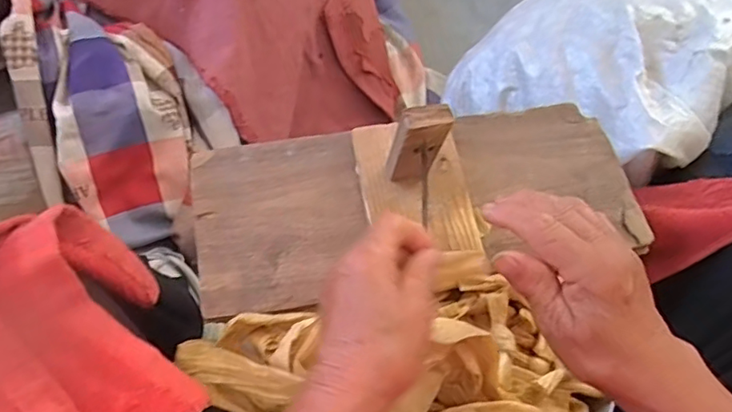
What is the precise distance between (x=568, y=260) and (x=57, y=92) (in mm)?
615

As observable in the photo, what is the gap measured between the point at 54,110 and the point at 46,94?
2.3 centimetres

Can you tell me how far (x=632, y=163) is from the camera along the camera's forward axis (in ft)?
2.210

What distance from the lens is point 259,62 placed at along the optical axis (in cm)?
74.3

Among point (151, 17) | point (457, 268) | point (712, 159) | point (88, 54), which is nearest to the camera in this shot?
point (457, 268)

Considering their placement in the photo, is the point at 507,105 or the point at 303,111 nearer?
the point at 507,105

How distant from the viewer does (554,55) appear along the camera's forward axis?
0.704 meters

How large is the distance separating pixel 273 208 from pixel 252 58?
33.0cm

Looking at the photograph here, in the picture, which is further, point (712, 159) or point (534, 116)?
point (712, 159)

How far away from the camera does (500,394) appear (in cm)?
42.1

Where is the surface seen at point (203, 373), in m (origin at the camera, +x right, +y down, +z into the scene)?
(-0.115, 0.119, 0.396)

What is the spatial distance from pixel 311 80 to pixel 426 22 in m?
0.322

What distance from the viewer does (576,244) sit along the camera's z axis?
32.1cm

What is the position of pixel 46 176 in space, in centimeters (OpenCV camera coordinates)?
(-38.7, -3.5, 67.7)

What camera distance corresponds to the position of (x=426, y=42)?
105.8 centimetres

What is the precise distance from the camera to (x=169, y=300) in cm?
57.7

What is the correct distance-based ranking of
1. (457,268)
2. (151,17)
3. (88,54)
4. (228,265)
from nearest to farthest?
(457,268), (228,265), (88,54), (151,17)

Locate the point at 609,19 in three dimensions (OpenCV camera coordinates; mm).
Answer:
(299, -229, 686)

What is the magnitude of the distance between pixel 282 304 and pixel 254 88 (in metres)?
0.381

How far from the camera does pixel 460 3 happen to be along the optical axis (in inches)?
40.85

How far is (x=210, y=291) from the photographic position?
1.458 feet

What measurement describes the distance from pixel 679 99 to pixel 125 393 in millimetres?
621

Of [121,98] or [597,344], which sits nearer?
[597,344]
